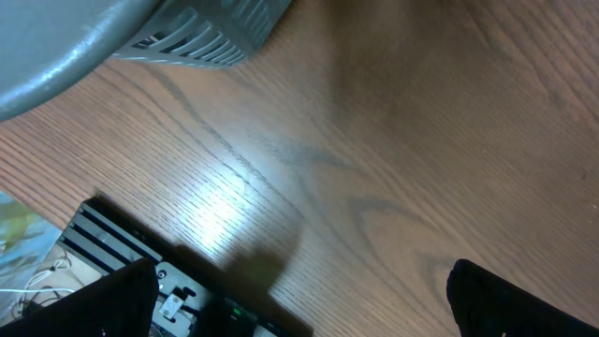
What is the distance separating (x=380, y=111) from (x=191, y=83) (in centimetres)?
20.3

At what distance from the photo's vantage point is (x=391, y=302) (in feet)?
1.19

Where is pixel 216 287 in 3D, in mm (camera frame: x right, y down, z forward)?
(-97, 135, 345)

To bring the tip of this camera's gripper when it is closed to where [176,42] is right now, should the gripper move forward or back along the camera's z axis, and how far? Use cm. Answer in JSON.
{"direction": "forward", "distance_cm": 3.2}

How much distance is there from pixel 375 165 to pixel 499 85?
0.503 ft

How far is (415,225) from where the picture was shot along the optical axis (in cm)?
34.6

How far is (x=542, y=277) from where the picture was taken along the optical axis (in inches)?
13.93

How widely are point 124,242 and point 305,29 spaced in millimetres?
303

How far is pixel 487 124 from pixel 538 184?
92mm

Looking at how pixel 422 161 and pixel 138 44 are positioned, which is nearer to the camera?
pixel 138 44

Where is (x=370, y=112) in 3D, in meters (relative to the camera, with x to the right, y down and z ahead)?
(0.073, -0.060, 0.324)

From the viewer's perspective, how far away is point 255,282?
14.22 inches

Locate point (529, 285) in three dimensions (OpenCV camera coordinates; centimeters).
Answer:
(26.9, 13.8, 35.6)

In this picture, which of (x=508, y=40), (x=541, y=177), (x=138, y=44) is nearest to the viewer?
(x=138, y=44)

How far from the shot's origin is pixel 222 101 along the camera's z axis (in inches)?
12.78

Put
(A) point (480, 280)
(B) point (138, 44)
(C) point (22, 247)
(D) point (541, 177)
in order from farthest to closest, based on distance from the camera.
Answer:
(C) point (22, 247) → (D) point (541, 177) → (B) point (138, 44) → (A) point (480, 280)

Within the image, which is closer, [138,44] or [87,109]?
[138,44]

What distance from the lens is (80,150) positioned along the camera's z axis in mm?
337

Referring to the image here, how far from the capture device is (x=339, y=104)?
12.72 inches

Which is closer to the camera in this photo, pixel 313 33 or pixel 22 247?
pixel 313 33

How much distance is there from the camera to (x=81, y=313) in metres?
0.07

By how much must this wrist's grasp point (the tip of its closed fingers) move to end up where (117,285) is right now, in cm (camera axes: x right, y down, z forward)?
(-4.6, -0.4, -1.8)

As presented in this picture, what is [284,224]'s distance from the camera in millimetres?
347

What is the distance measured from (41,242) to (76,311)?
4.733ft

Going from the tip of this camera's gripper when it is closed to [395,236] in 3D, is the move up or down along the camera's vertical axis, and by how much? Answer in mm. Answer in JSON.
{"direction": "down", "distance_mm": 43}

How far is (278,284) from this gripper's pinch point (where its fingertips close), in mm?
287

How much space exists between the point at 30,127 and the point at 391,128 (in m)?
0.40
